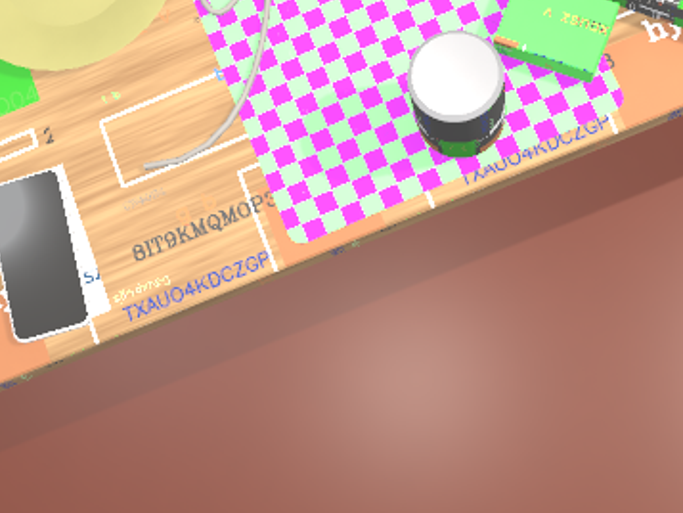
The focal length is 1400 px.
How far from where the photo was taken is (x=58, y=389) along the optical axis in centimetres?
199.3

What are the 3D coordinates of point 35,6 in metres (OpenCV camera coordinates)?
(-0.273, -0.222, 1.237)

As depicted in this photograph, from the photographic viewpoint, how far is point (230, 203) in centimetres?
118.2

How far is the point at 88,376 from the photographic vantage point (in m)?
1.991

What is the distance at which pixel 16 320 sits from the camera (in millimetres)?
1176

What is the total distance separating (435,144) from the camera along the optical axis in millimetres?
1142

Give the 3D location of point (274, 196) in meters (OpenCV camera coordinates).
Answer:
(-0.056, -0.051, 1.178)

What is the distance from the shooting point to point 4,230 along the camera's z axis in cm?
119.3

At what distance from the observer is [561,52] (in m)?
1.142

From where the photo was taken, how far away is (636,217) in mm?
1939

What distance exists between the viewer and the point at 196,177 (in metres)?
1.190

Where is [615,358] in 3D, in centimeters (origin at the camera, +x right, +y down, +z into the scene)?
(36.9, 13.8, 190.4)
